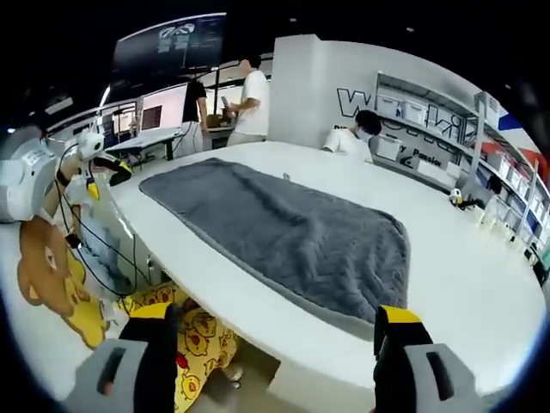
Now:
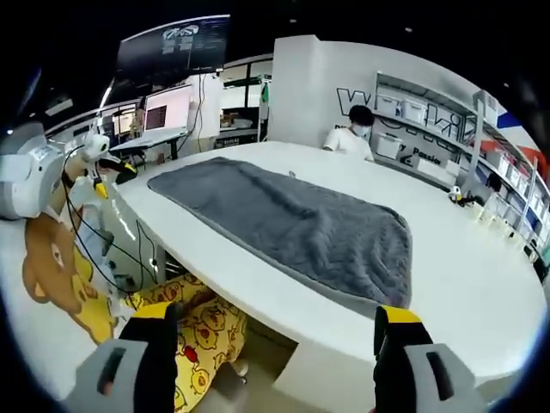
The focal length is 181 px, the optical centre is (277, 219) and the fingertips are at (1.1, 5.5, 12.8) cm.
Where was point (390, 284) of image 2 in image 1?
[384, 300]
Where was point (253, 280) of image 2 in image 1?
[235, 294]
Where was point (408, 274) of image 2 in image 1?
[405, 287]
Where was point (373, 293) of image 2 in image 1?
[363, 312]
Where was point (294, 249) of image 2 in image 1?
[281, 259]
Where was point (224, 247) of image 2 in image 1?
[209, 256]
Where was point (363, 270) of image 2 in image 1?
[354, 284]
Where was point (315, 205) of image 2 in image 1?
[307, 210]
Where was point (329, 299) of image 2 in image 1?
[316, 318]
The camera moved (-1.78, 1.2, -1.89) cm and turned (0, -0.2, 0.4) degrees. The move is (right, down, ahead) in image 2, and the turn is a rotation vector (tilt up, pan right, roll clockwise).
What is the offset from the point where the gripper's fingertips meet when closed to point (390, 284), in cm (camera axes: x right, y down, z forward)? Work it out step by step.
Same point in image 1: (384, 300)
Lens distortion: too large to triangulate
Depth by eye ≈ 19.9 cm
Right of the camera ≈ 15.4 cm
Down from the camera ≈ 9.0 cm
Offset = (right, down, depth) - fingertips = (15.4, 9.0, 19.9) - (1.1, 5.5, 12.8) = (14.3, 3.5, 7.1) cm
Between the fingers? no
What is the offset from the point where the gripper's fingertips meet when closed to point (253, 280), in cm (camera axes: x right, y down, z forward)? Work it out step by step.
Same point in image 1: (235, 294)
Lens distortion: too large to triangulate
Depth by eye ≈ 21.2 cm
Right of the camera ≈ -3.0 cm
Down from the camera ≈ 7.6 cm
Offset = (right, down, depth) - fingertips = (-3.0, 7.6, 21.2) - (1.1, 5.5, 12.8) = (-4.1, 2.1, 8.4) cm
Between the fingers? no
